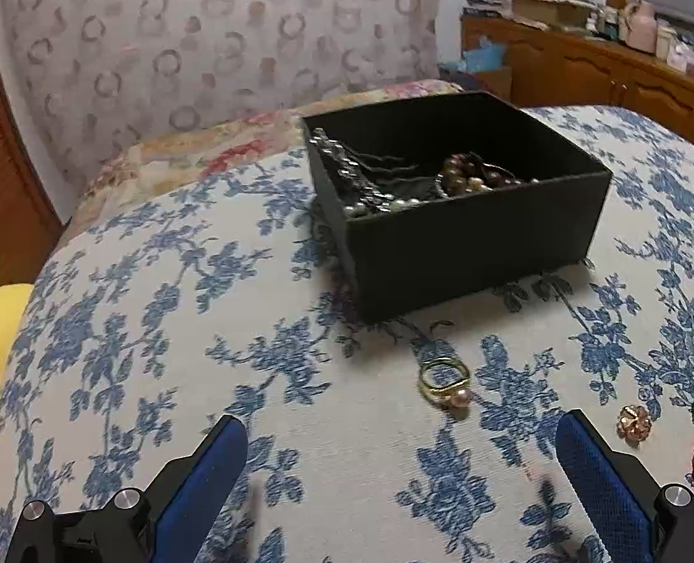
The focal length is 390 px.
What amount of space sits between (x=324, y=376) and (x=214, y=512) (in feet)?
0.258

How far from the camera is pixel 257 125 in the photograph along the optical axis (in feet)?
3.976

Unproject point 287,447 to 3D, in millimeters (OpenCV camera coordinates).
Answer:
(-24, 62, 135)

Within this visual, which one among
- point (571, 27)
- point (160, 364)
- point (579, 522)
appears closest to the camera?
point (579, 522)

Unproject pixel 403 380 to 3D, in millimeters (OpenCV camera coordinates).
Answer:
(22, 40, 148)

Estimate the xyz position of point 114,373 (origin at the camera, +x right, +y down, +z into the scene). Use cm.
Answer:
(-12.5, 4.5, 17.3)

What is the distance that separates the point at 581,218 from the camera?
157 mm

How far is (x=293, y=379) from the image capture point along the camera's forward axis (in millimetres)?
156

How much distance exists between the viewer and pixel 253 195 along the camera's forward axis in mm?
275

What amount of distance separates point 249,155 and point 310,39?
3.631 feet

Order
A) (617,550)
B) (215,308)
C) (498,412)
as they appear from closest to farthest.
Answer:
(617,550) → (498,412) → (215,308)

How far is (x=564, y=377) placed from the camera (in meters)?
0.135

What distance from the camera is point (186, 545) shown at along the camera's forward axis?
0.068 metres

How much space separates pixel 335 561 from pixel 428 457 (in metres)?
0.050

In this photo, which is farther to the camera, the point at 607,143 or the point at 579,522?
the point at 607,143

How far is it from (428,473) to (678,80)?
147.7 cm

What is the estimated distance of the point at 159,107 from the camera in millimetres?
1663

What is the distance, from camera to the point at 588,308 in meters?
0.158

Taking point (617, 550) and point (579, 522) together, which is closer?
point (617, 550)

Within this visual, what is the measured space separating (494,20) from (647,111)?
99.8 cm

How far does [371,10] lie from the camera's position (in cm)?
166.3

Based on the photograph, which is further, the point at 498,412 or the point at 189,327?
the point at 189,327

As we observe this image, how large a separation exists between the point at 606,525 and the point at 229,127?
4.616 ft
